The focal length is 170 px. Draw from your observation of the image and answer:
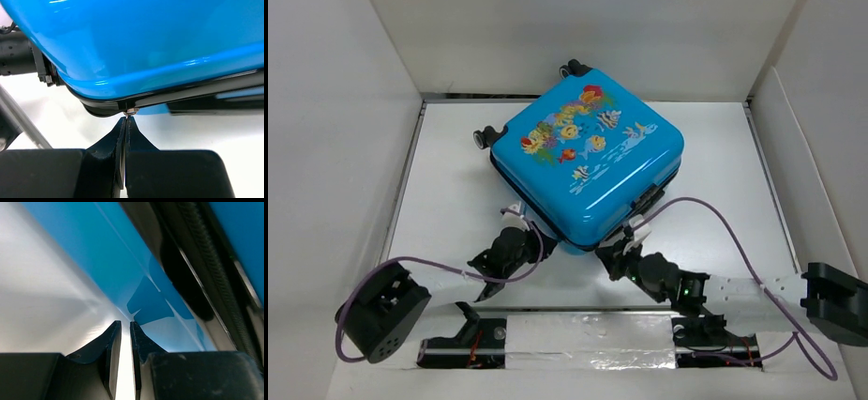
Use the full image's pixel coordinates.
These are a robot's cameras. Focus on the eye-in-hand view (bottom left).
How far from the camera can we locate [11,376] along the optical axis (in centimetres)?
3.0

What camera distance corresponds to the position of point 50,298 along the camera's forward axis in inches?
5.19

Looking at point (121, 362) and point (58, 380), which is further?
point (121, 362)

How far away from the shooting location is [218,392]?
0.03 metres

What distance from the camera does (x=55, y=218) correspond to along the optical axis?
0.11 m

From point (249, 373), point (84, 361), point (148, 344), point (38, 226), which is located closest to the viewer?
point (249, 373)

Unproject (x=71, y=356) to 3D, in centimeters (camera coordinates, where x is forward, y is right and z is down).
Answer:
(7.4, -2.6, 2.4)

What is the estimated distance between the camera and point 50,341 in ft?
0.43

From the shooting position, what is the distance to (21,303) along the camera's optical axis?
119 millimetres

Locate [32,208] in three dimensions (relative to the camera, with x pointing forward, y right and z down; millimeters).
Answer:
(111, -65, -60)

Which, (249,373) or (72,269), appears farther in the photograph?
(72,269)

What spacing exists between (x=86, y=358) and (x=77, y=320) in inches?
3.15

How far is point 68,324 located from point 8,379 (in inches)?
4.48

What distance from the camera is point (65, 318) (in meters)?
0.14

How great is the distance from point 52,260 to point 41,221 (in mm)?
28

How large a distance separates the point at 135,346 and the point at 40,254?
0.331 feet

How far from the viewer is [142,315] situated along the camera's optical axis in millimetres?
146
